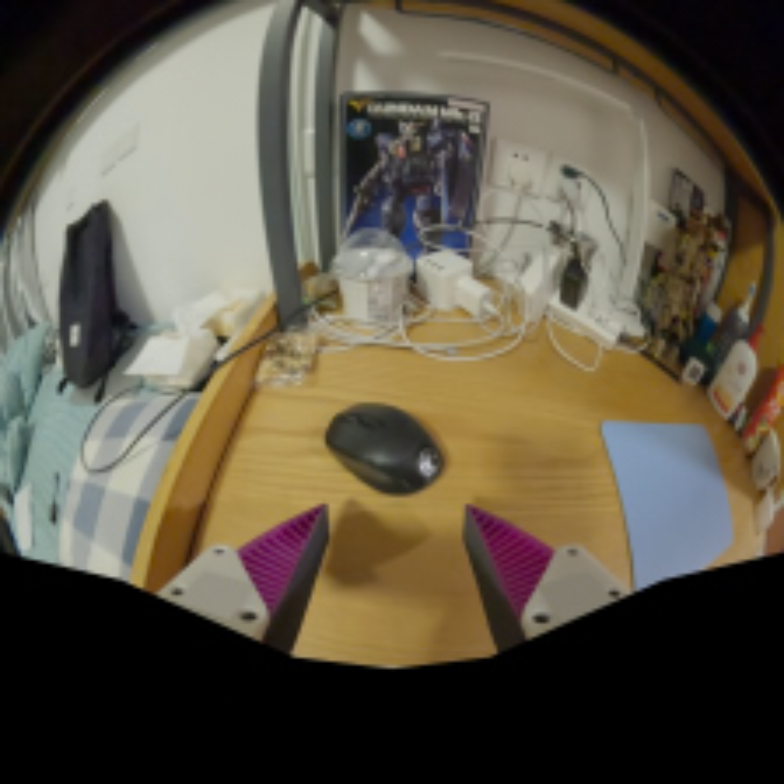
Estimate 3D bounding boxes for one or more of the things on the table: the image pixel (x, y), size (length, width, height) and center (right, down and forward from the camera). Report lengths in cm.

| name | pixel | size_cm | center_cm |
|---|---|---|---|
| black computer mouse | [386, 449] | [8.8, 6.1, 3.4] | [-0.8, 4.8, 24.2] |

